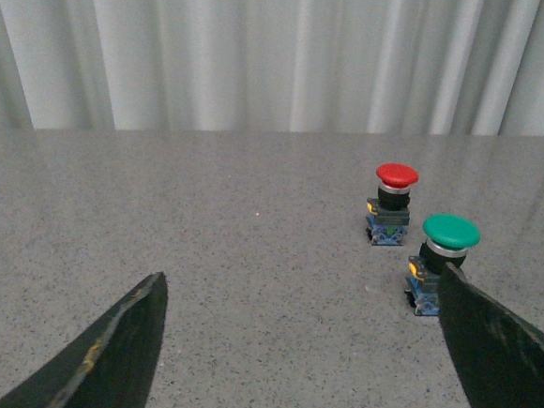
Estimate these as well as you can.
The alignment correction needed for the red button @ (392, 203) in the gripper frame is 5 in right and 4 in down.
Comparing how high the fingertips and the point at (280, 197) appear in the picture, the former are lower.
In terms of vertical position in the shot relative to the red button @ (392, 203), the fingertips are further down.
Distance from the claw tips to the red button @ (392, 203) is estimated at 11 in.
